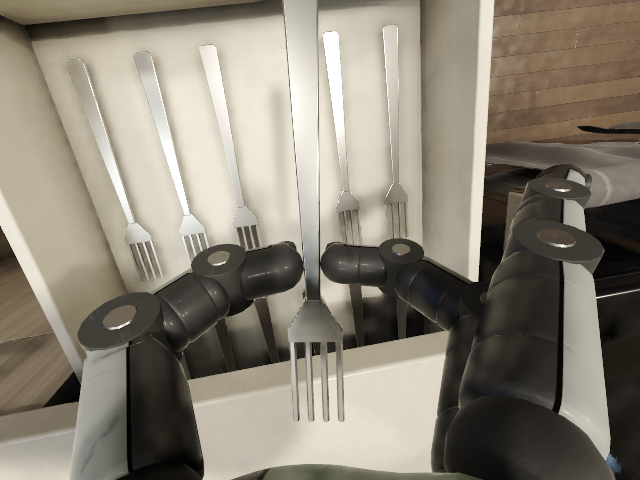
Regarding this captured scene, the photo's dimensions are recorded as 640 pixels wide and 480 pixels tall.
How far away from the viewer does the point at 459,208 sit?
249 mm

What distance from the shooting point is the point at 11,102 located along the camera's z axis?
0.682 feet

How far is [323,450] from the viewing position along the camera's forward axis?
0.22m

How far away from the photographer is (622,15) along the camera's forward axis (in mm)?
1019

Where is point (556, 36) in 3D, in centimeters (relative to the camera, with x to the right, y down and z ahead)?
(78.2, -67.3, 101.4)

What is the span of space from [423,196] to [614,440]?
261 millimetres

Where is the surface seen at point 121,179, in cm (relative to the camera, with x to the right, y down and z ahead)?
(-17.3, -5.3, 26.6)

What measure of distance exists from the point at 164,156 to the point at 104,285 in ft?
0.42

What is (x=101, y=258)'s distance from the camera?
27.6 cm

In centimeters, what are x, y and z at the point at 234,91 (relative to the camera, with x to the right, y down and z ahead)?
(-7.3, -12.6, 26.1)

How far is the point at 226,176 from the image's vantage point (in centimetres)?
28.3

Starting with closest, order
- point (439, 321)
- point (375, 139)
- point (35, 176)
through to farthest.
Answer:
point (439, 321), point (35, 176), point (375, 139)

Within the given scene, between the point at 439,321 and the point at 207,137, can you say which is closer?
the point at 439,321

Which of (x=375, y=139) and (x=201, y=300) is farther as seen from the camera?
(x=375, y=139)

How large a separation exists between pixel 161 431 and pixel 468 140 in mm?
241

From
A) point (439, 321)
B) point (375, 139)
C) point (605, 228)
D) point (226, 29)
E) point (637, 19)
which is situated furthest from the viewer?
point (637, 19)

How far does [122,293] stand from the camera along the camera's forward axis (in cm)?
29.9

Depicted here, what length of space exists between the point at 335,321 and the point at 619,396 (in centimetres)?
26.7

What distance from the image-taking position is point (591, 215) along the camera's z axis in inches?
14.17

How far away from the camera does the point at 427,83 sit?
26.8 cm

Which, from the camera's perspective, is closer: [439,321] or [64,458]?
[439,321]

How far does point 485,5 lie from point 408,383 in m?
0.25

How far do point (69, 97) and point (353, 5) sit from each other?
24.2 centimetres
